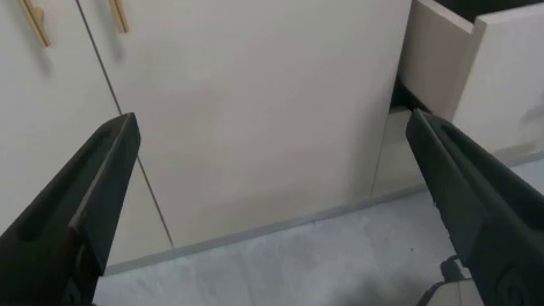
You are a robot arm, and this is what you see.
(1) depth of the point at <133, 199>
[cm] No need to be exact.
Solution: 49
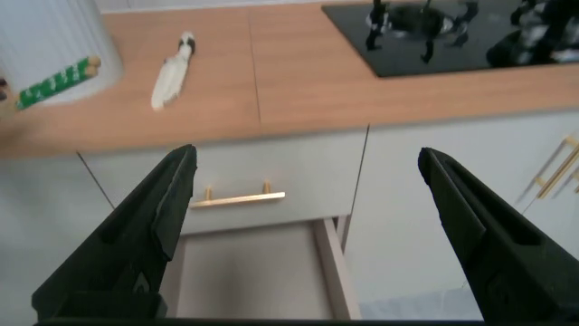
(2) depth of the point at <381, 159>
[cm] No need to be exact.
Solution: 39
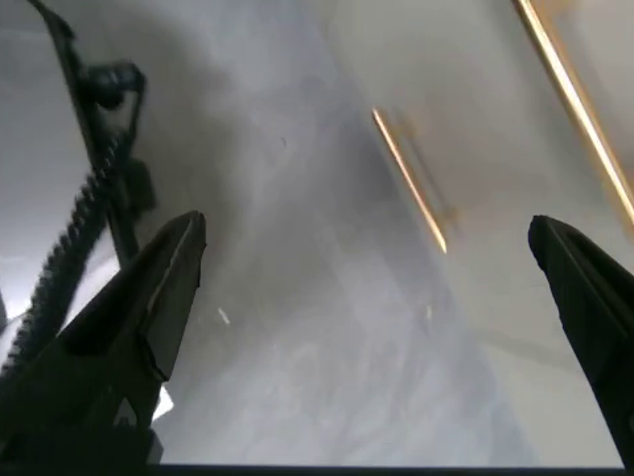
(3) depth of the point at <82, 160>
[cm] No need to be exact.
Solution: 35
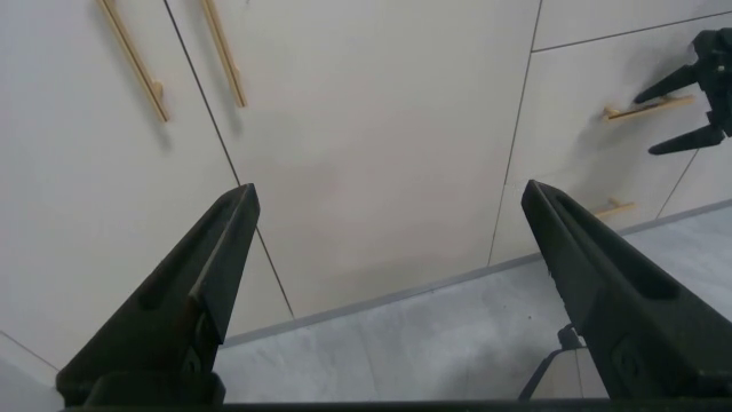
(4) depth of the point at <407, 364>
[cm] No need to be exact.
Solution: 74
